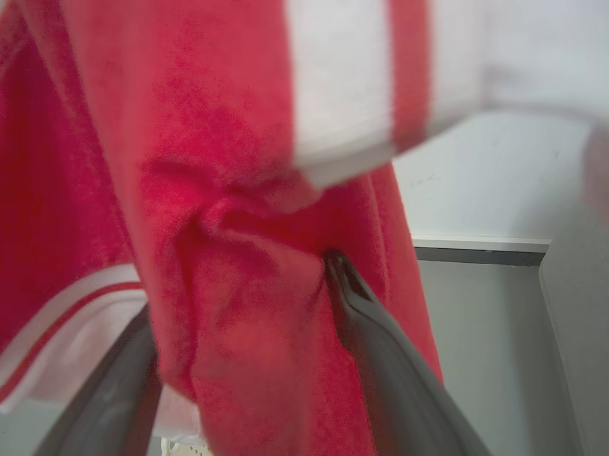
[request] What depth does the camera see pixel (481, 382) at? Report lengths in mm. Leave out the unit.
[reply] 506
[request] distance pixel (445, 246) and pixel (556, 179)
Report lengths in mm. Leave out the unit.
[reply] 216
[request] From the camera's point of view, is pixel (445, 246) or pixel (451, 377) farther away?
[reply] pixel (445, 246)
[request] I want to know how far pixel (11, 439) is from the camera. Report lengths in mm. Leave out the unit.
[reply] 546
[request] How far away does pixel (556, 179) sit from the point where this was shot? Report lengths in mm. Leave out the unit.
[reply] 553
[request] Pixel (471, 206) is less than 300mm from camera, true?
[reply] no
[request] Give me the range from the camera to pixel (489, 338). Report lengths in mm. Leave out the unit.
[reply] 560
